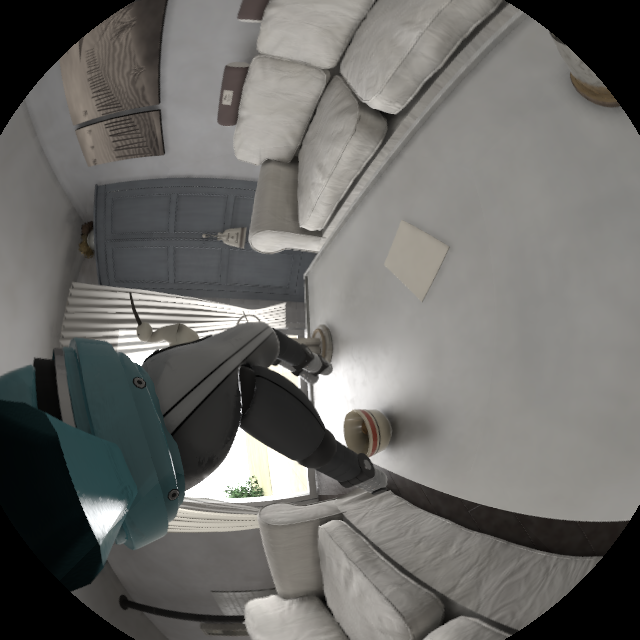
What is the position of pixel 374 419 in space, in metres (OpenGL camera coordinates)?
(0.088, -0.161, -0.328)

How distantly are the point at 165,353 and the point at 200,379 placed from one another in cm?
1.7

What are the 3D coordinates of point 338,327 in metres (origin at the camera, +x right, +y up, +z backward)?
(0.047, -0.019, -0.564)

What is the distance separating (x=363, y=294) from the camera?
0.456m

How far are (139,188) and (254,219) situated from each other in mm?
1401

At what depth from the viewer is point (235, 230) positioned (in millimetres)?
1721

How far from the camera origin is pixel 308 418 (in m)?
0.086

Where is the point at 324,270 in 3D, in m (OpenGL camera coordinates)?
(0.014, 0.152, -0.671)

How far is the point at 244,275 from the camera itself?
6.541 feet

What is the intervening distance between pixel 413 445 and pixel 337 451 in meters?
0.269

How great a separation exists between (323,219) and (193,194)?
1358 millimetres

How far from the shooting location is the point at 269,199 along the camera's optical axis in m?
1.060

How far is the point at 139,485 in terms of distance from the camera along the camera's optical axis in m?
0.025

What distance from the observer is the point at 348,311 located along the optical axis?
51.6 cm

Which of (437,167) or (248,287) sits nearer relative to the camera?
(437,167)

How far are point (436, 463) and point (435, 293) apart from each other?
0.240 meters

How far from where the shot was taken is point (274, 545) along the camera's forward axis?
60.1 centimetres

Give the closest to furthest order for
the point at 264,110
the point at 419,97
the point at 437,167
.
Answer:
the point at 437,167
the point at 419,97
the point at 264,110

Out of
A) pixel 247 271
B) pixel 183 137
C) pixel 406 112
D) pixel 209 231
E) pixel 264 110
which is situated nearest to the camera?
pixel 406 112

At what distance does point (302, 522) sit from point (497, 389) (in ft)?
3.165

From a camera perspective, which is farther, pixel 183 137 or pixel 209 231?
pixel 209 231

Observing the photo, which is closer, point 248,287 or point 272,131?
point 272,131

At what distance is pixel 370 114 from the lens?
475 millimetres
